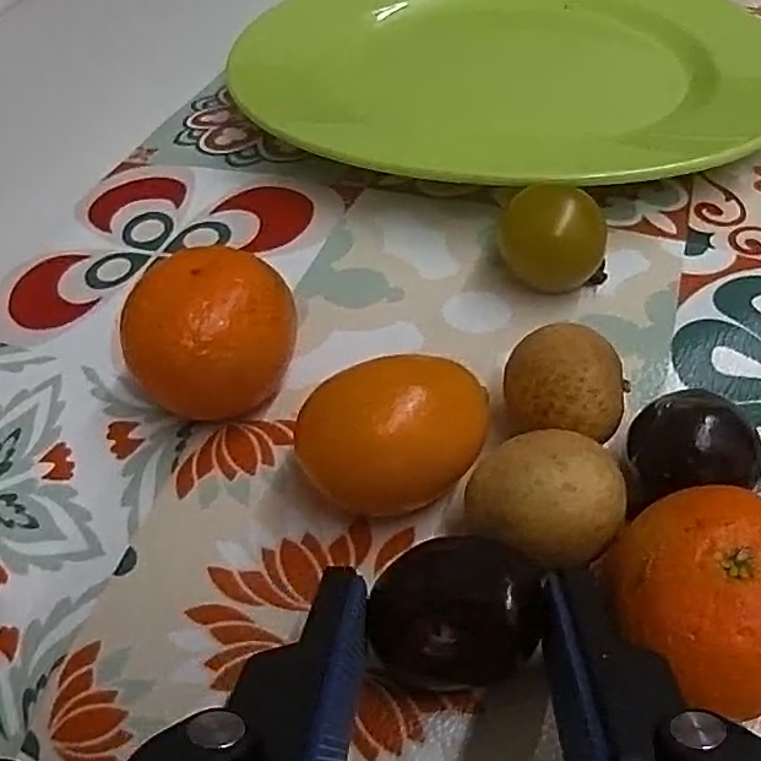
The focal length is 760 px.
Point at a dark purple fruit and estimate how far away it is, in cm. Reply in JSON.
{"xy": [460, 610], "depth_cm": 11.5}
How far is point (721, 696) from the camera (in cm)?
10.5
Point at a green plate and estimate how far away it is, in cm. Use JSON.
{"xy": [521, 63], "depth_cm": 28.1}
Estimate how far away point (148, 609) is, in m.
0.138
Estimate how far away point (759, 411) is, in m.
0.169
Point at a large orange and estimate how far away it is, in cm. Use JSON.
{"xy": [208, 322], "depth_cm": 15.0}
